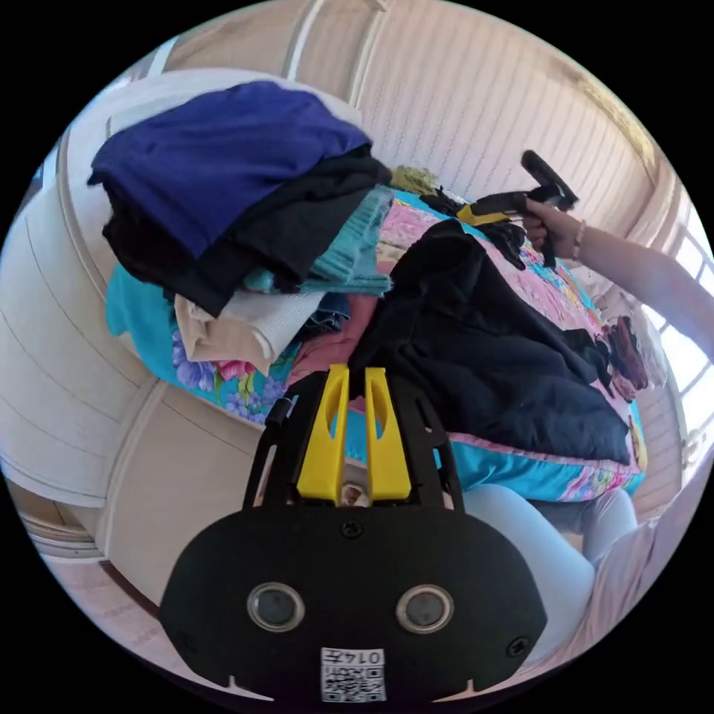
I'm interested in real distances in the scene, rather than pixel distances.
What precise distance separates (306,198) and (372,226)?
113 mm

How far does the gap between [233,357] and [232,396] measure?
0.077m

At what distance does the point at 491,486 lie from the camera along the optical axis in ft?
0.881

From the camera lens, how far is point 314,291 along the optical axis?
0.205 m

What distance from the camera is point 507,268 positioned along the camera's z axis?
0.635 meters

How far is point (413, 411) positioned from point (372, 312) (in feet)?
0.774

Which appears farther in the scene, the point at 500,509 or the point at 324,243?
the point at 500,509

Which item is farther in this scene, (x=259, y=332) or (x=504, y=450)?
(x=504, y=450)

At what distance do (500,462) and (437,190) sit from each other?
1.452 m

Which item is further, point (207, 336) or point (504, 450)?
point (504, 450)

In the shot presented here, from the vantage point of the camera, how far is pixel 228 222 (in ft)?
0.348

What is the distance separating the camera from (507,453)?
0.897 feet

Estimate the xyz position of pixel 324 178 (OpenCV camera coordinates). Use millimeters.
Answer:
(-34, -179, 151)

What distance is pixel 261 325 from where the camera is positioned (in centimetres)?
18.0

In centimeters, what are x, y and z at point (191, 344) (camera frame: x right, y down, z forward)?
(-21.3, -2.6, 21.2)

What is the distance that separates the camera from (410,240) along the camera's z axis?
50.7cm

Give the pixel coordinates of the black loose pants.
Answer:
[483, 349]

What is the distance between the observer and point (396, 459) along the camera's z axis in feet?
0.229
